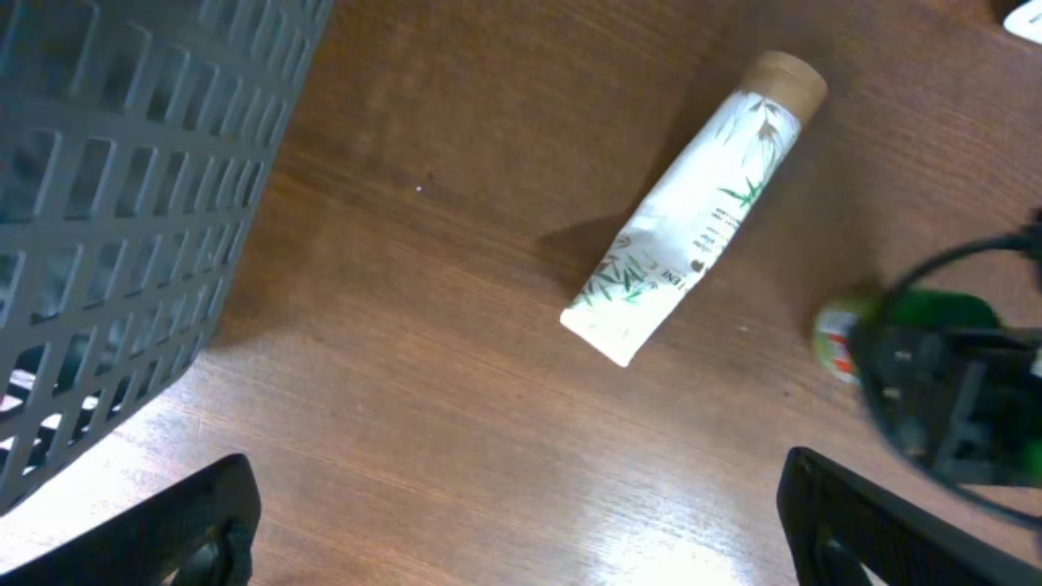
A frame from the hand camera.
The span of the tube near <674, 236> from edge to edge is 59 mm.
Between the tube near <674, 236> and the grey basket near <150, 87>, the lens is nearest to the grey basket.
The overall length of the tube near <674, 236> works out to 206 mm.
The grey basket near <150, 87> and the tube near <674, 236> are 275 mm apart.
